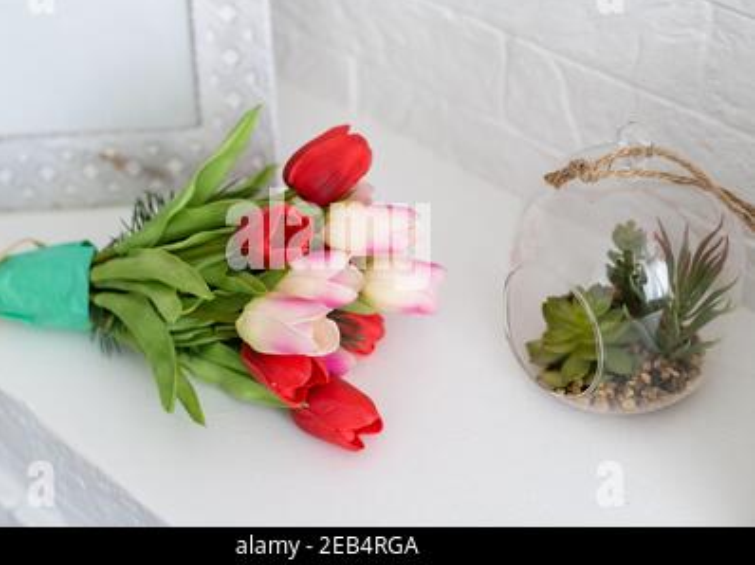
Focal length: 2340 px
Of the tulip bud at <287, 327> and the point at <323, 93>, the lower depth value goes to the tulip bud at <287, 327>.
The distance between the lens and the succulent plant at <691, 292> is 110.8 cm.
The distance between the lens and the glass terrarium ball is 110.5 cm.
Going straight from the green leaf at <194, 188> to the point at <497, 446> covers 19.7 cm.
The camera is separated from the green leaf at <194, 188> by 116.4 cm.
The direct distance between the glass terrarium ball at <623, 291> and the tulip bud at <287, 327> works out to 15.9 cm.
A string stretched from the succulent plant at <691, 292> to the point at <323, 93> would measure 35.0 cm.
